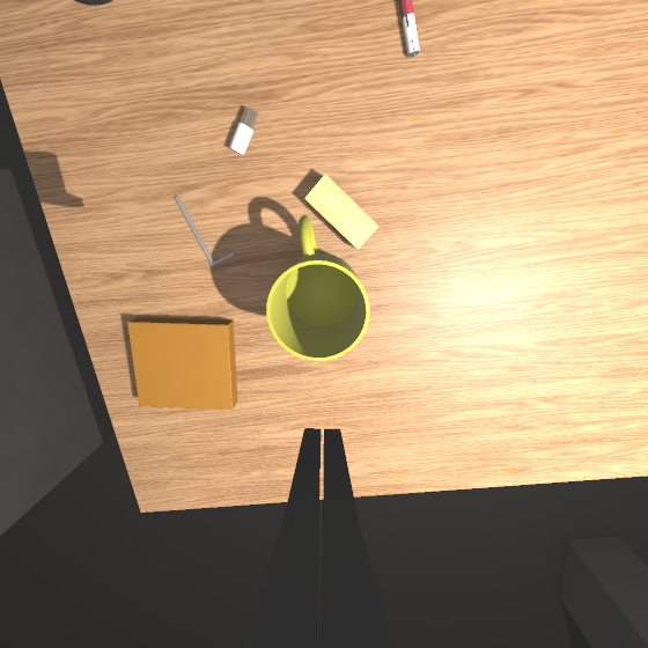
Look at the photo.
Question: What move do the gripper fingers need, in their own frame, to reach the block located at 341,212? Round it.
Answer: right 2 centimeters, up 6 centimeters, forward 25 centimeters

Question: Nearest to the fingers out of the mug and the battery?
Answer: the mug

Question: What's the forward offset of the box located at 184,362 from the fingertips along the tool axis? Round it.
Answer: 24 centimeters

Question: which way to nudge the arm for the plug, left or right
Answer: left

Question: Is the separation between the hex key and the tool tip below 39 centimeters? (Y/N)
Answer: Y

Question: Which way is the box located at 184,362 from the gripper, left or right?
Answer: left

